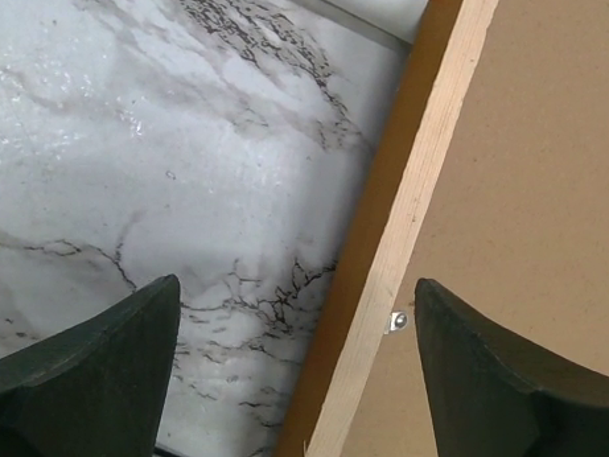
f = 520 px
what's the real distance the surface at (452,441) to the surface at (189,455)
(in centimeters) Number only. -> 11.6
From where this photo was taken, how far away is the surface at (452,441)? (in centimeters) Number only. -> 10.9
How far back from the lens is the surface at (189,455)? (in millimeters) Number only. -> 191
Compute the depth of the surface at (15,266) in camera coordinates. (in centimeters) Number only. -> 15.9
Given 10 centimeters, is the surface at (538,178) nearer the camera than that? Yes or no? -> no
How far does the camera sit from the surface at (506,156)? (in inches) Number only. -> 8.6
